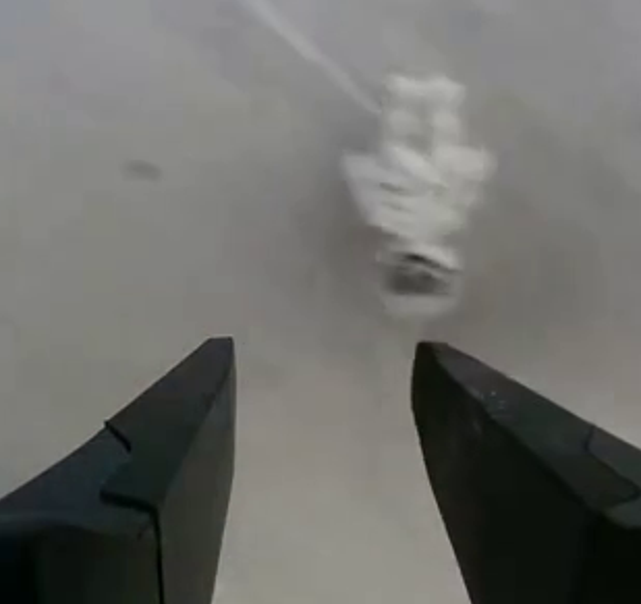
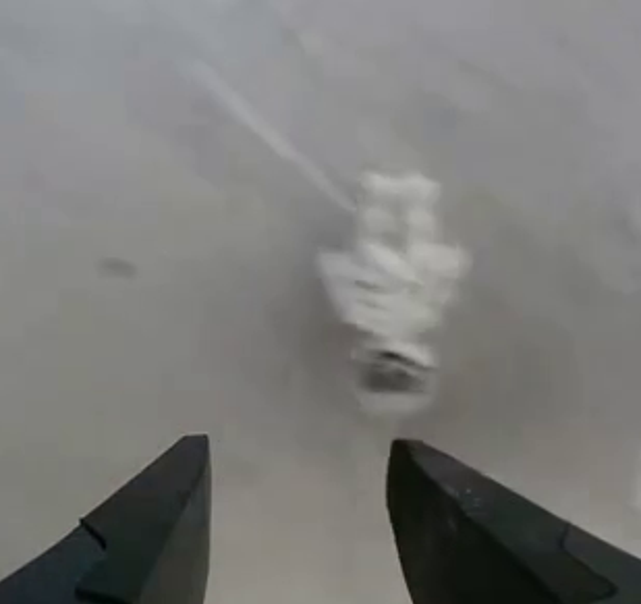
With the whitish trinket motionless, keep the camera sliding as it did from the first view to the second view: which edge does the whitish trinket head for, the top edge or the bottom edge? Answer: the bottom edge
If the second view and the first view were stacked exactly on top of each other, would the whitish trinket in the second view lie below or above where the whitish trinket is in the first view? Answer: below
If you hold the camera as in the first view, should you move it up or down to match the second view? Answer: up
